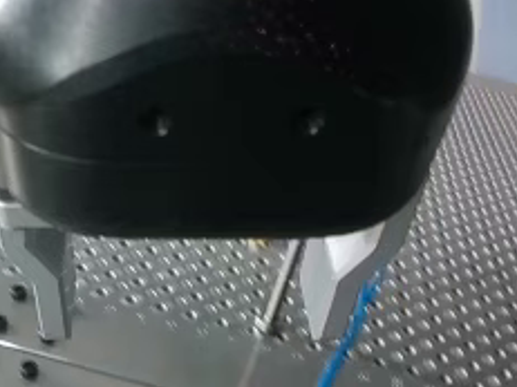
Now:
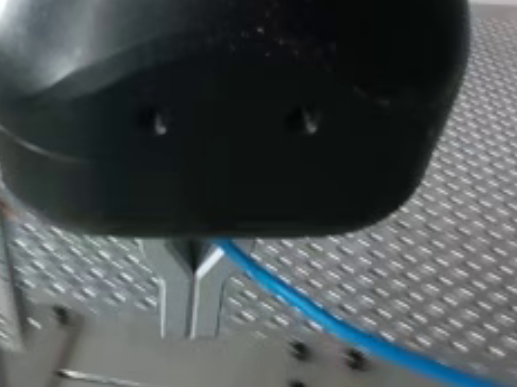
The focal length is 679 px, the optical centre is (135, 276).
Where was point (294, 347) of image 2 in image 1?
[13, 290]
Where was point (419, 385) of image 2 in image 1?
[109, 331]
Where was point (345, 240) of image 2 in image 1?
hidden
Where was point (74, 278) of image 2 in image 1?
out of view
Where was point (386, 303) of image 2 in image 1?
[116, 266]
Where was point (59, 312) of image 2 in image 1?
out of view
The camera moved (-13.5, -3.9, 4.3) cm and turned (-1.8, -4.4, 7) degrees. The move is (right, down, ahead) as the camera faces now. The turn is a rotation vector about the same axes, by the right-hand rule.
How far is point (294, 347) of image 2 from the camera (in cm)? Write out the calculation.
In image 1: (13, 290)
Lens distortion: small
Without the rotation = (13, 290) rotated by (1.8, 4.4, -7) degrees = (67, 280)
Disparity in x = 67 - 294 = -227 px
Pixels from centre = 67 - 135 = -68 px
Depth = (focal length * move right - pixels from centre * move ahead) / disparity = (679 * (-13.5) - (-68) * 4.3) / (-227) = (-9166.5 - (-292.4)) / (-227) = -8874.1 / (-227) = 39.1 cm
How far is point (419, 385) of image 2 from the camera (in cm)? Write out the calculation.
In image 1: (109, 331)
Lens distortion: small
Without the rotation = (109, 331) rotated by (1.8, 4.4, -7) degrees = (167, 309)
Disparity in x = 167 - 419 = -252 px
Pixels from centre = 167 - 135 = 32 px
Depth = (focal length * move right - pixels from centre * move ahead) / disparity = (679 * (-13.5) - 32 * 4.3) / (-252) = (-9166.5 - 137.6) / (-252) = -9304.1 / (-252) = 36.9 cm
